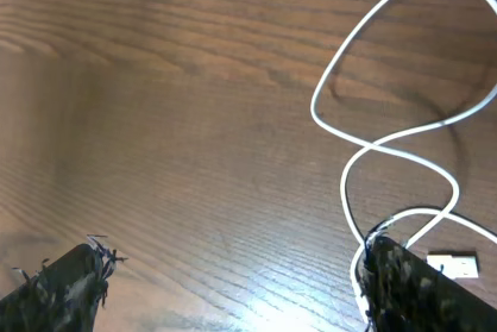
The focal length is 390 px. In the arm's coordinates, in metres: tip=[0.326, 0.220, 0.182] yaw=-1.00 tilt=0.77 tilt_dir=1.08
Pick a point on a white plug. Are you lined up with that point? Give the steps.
White plug: at (459, 267)
Spot straight below the gripper: (344, 247)
Error right in the image ~ 0.067 m
Error up in the image ~ -0.010 m
Image right, in the arm's axes = (cos(yaw), sin(yaw)) = (cos(-1.00), sin(-1.00)) = (0.540, -0.841)
Image up, in the arm's axes = (-sin(yaw), cos(yaw)) = (0.841, 0.540)
Move = error right * image right + error up * image up = 0.067 * (0.540, -0.841) + (-0.010) * (0.841, 0.540) = (0.028, -0.062) m
Target = tip + move = (0.326, 0.220) + (0.028, -0.062) = (0.354, 0.158) m
Distance to move = sqrt(0.028**2 + (-0.062)**2) = 0.068 m
Lined up (within 0.02 m)? 0.068 >= 0.02, so no
